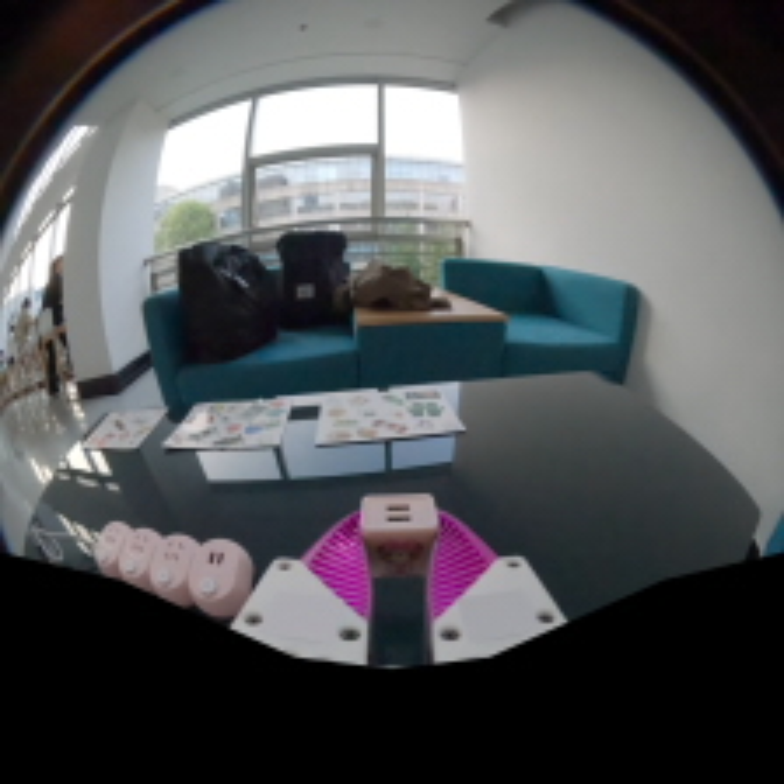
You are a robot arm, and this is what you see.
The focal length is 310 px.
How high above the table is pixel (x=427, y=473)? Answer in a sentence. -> It's 0.000m up.
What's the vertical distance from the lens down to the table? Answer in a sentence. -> The camera is at 0.237m.
